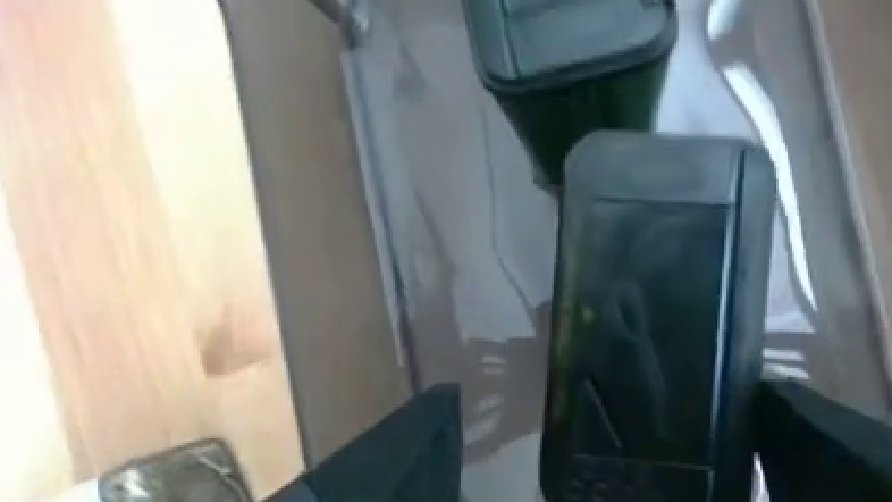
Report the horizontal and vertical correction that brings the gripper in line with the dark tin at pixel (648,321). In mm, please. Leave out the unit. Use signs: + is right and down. 5, -19
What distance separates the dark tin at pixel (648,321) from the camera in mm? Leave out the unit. 97
